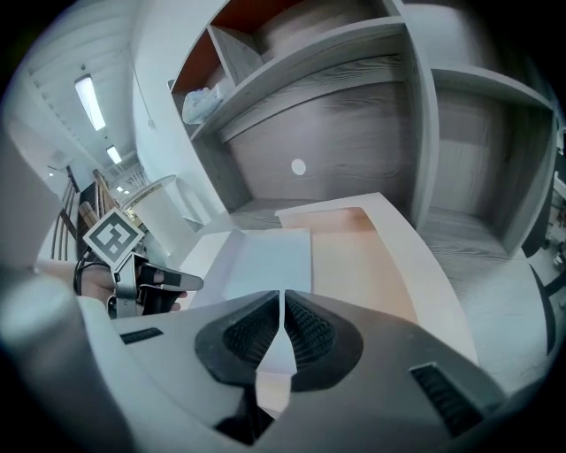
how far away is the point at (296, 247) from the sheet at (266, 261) 71 mm
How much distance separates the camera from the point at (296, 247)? 282 mm
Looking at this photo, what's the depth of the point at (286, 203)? 467 mm
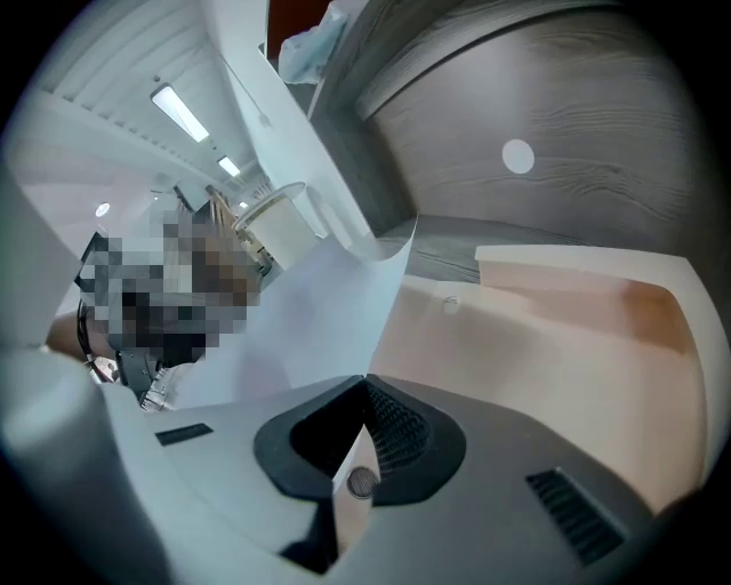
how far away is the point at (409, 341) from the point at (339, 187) 826 mm
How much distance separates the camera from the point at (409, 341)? 184 mm
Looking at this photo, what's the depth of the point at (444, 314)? 183 mm
